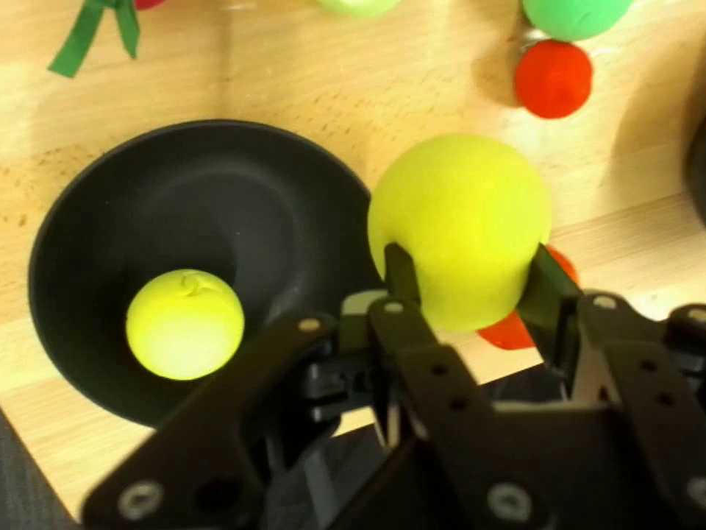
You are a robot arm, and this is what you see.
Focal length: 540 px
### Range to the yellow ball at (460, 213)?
5.8 in

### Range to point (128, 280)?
11.7 in

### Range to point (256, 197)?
11.7 in

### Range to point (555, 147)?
13.1 in

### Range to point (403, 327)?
4.5 in

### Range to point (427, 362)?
3.7 in

